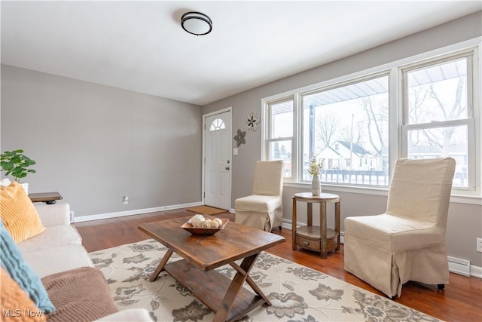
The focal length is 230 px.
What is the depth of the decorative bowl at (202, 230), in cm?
161.0
